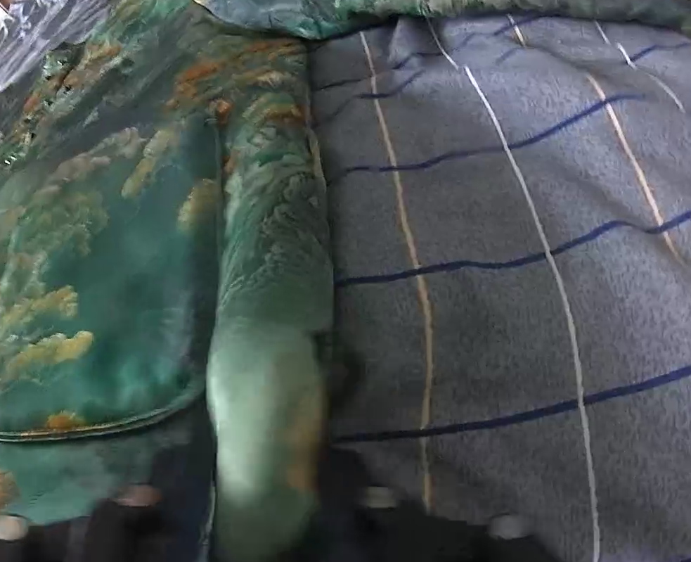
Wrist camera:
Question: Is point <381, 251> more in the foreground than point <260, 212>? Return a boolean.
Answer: false

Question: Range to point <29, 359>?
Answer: 5.3 inches

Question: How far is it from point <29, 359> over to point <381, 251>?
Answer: 5.6 inches

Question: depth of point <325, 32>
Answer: 9.6 inches

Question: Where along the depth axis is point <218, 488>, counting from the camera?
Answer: 3.2 inches

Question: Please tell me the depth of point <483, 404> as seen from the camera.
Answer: 4.6 inches

